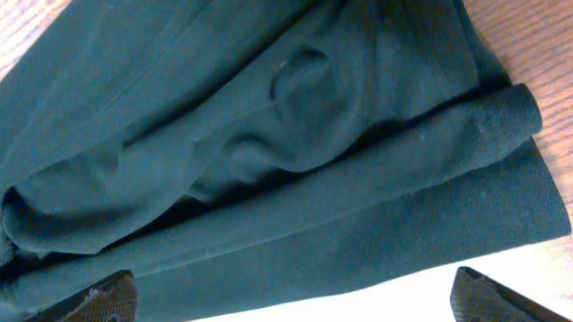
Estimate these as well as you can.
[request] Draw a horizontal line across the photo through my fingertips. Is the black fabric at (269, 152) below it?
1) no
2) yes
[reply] 1
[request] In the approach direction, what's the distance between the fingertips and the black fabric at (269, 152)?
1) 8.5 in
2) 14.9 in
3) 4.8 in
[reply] 3
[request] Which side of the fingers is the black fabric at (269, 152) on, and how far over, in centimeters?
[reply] left by 1.5 cm
